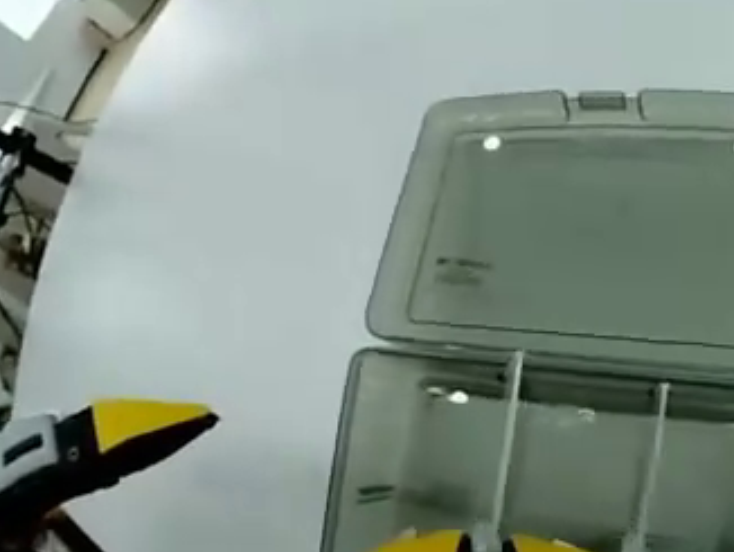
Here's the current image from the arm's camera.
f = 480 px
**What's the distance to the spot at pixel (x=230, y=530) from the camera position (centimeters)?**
24.0cm

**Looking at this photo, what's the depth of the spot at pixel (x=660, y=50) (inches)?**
7.7in

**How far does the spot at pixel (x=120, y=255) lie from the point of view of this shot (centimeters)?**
41.2cm

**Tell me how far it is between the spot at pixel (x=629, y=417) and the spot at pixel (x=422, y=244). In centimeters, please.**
10.8cm

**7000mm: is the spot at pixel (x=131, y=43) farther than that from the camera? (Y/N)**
N

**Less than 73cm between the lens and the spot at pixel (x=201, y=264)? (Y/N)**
Y

